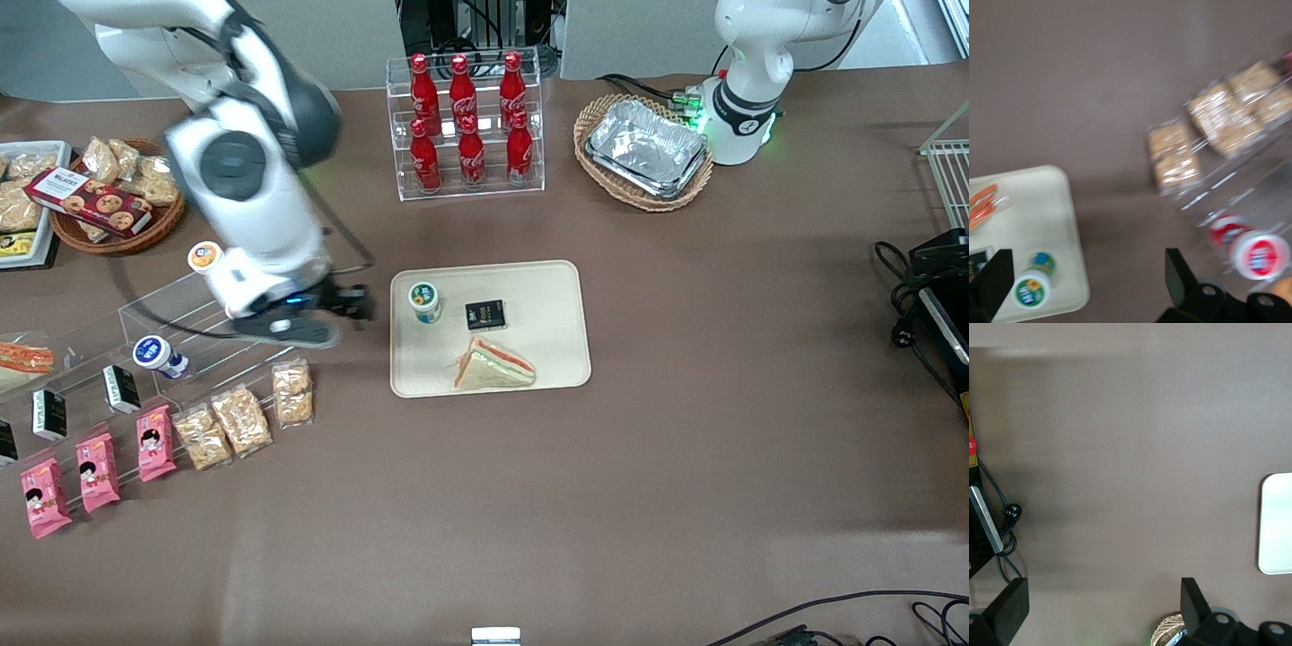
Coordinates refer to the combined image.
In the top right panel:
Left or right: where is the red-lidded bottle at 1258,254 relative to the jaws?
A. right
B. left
A.
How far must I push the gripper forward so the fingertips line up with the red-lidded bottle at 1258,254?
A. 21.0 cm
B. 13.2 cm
B.
